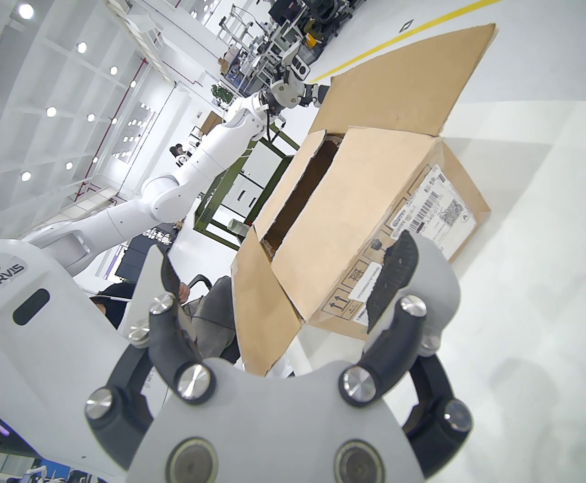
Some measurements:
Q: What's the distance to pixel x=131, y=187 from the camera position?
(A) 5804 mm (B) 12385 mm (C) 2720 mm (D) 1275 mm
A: A
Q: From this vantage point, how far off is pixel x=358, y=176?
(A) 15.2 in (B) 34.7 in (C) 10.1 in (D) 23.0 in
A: C
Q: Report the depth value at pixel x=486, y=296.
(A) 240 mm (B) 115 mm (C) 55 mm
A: A
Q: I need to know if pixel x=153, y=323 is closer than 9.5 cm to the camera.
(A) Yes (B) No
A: A
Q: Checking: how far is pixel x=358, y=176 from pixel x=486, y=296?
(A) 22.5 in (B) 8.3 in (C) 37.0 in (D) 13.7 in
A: B
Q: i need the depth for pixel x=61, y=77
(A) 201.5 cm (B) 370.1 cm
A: B
